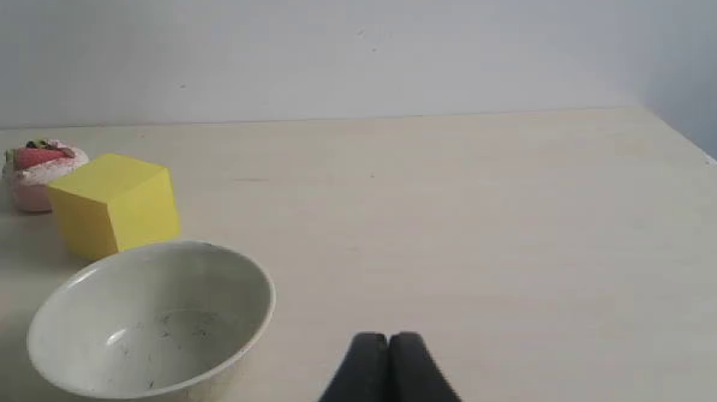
hmm, the white bowl at x=150, y=331... left of my hand or right? Left
How much more forward travel do the fingers need to be level with the white bowl at x=150, y=331? 21.9 centimetres
